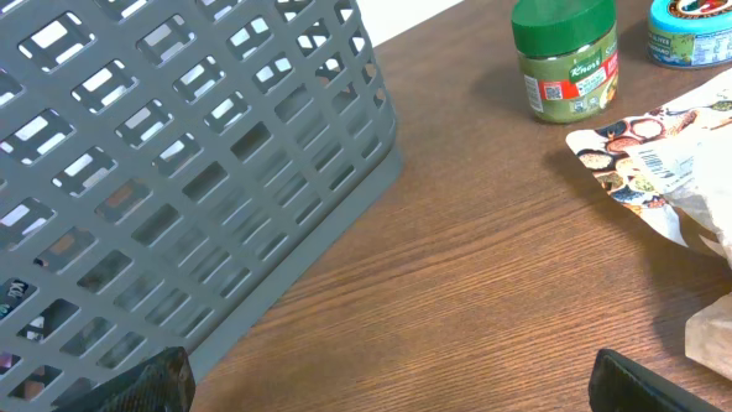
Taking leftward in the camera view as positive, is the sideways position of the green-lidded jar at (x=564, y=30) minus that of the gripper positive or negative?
Negative.
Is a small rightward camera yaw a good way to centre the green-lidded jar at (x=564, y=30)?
Yes.
